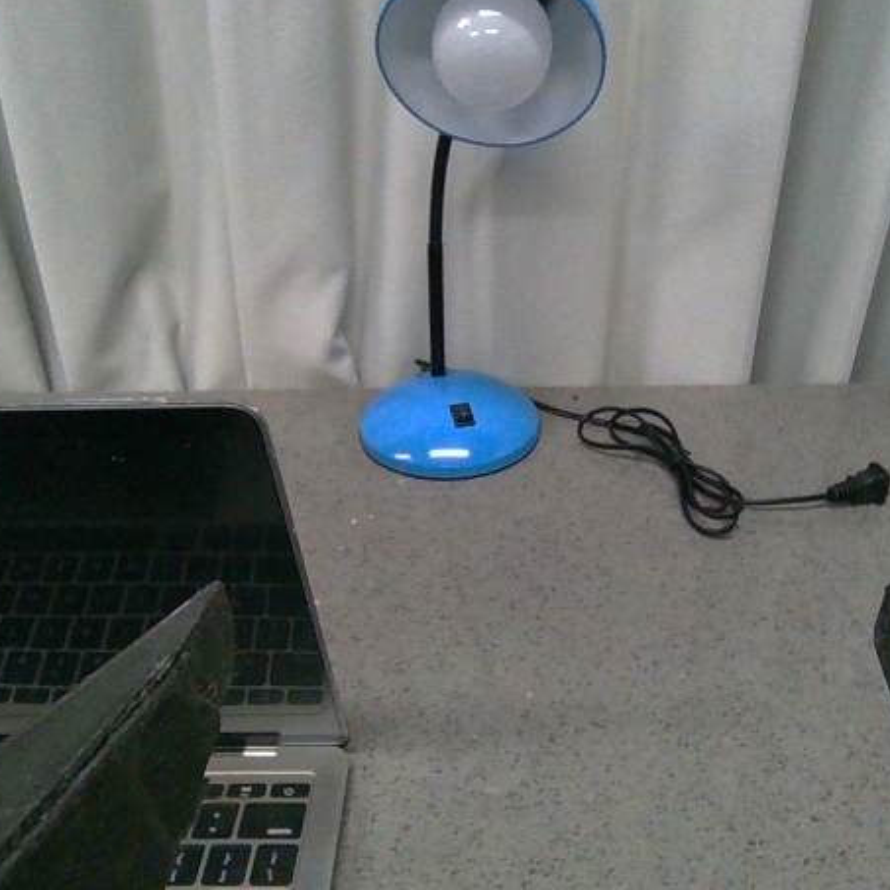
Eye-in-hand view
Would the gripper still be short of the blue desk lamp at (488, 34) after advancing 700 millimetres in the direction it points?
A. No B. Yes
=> A.
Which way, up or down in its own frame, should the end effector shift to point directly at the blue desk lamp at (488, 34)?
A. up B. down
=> A.
